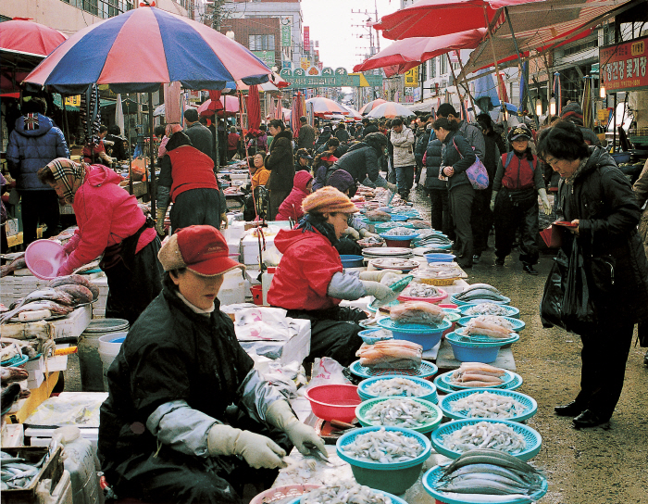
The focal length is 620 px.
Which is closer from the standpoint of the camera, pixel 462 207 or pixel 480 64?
pixel 462 207

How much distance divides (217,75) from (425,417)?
3595mm

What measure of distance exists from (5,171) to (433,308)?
28.3ft

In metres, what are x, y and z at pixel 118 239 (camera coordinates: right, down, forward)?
(-1.62, -0.10, 4.94)

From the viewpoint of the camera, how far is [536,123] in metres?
9.56

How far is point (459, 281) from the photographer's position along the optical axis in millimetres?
5434

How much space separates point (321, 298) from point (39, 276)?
258 cm

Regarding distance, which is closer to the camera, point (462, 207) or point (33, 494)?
point (33, 494)

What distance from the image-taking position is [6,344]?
3.85m

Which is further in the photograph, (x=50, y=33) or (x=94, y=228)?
(x=50, y=33)

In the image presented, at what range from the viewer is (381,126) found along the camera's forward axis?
25844 millimetres

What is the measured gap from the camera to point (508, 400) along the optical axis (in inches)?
117

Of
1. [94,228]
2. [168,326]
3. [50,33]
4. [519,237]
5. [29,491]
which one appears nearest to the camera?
[29,491]

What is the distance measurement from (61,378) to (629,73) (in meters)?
10.8

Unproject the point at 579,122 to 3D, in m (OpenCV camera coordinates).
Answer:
(3.47, -1.76, 8.49)

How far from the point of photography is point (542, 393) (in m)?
5.18

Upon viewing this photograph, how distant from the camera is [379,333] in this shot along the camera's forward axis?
421 centimetres

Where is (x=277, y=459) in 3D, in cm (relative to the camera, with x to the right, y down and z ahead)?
(-19, 82, 247)

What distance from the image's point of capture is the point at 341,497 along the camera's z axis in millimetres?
2188

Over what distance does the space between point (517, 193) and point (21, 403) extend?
740cm

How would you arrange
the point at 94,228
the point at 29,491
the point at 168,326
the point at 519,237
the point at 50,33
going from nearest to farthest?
the point at 29,491 < the point at 168,326 < the point at 94,228 < the point at 50,33 < the point at 519,237

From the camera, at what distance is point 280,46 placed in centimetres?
6888

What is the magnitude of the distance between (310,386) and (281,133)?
26.4 feet
